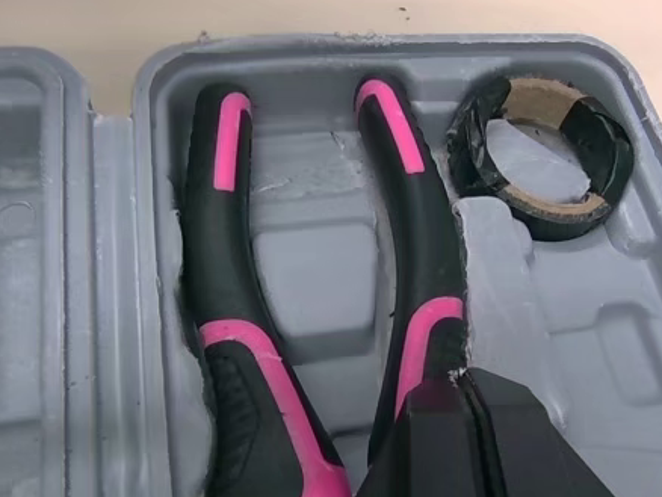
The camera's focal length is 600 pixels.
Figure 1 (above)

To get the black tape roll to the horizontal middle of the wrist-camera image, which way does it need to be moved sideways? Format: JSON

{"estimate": "left"}

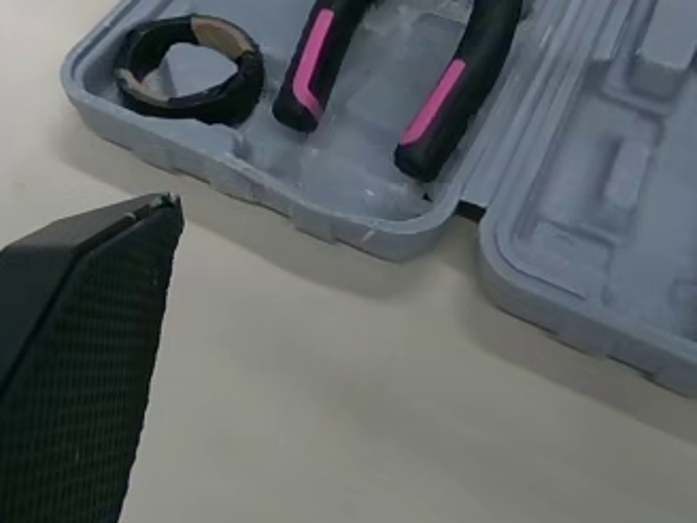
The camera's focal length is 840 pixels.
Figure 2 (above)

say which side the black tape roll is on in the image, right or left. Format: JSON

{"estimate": "left"}

